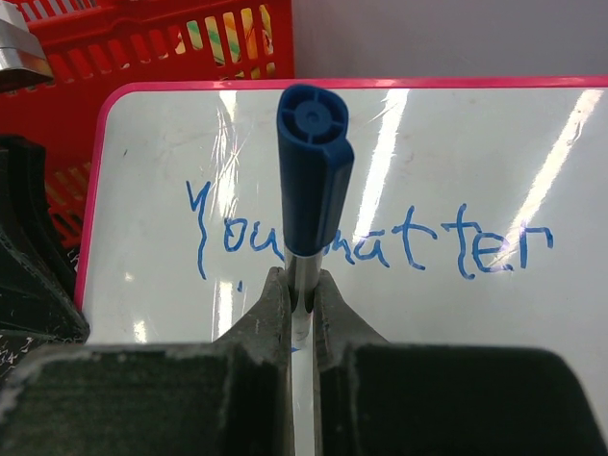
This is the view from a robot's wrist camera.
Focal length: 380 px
distance between the surface at (551, 289) and the blue-capped marker located at (314, 170): 17.1 centimetres
the surface at (213, 337) distance from lens: 21.4 centimetres
